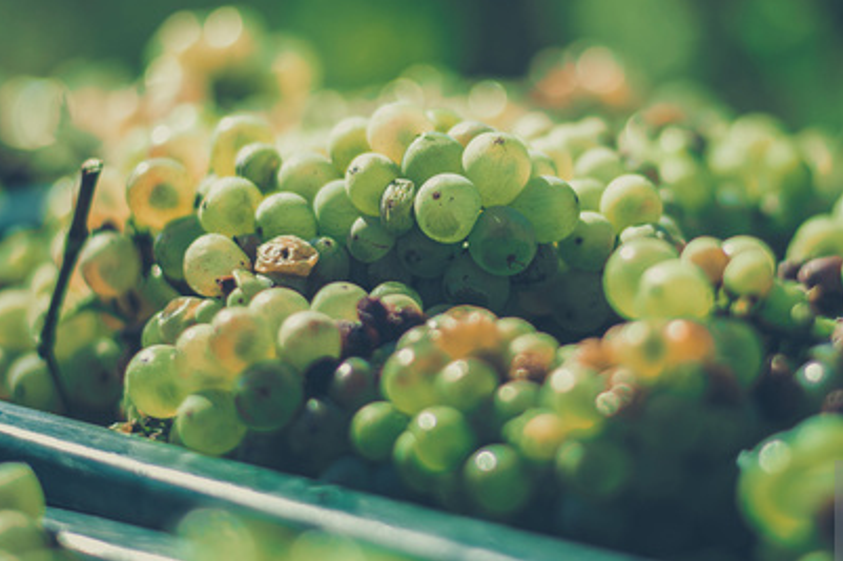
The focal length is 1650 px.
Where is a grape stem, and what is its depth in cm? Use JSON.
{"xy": [68, 269], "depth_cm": 31.5}
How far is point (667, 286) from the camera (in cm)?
26.3
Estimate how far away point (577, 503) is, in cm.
25.4
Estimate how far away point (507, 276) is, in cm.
29.9
